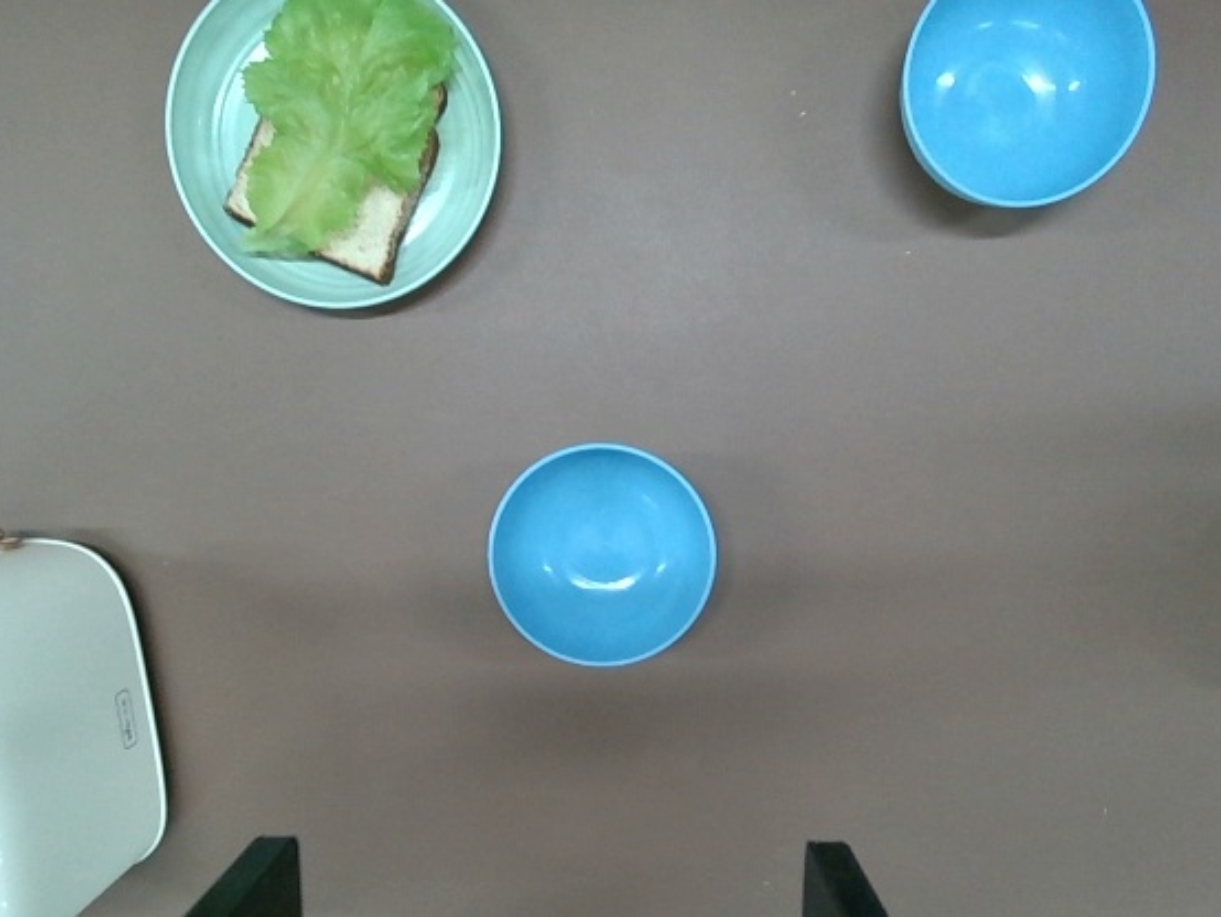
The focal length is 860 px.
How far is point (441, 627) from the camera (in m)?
0.573
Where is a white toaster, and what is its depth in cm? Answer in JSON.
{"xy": [34, 801], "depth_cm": 46.1}
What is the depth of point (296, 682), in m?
0.583
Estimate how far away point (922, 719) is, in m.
0.571
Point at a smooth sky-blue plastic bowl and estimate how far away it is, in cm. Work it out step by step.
Pixel: (1028, 91)
Endpoints: (902, 102), (1149, 102)
Size in pixels = 1149 - 902 = 247 px
Physical size ~ 13.1 cm
Distance = focal length * physical size / size in pixels = 860 * 13.1 / 247 = 45.6 cm
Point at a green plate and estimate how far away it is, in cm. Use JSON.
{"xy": [210, 120], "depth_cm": 52.3}
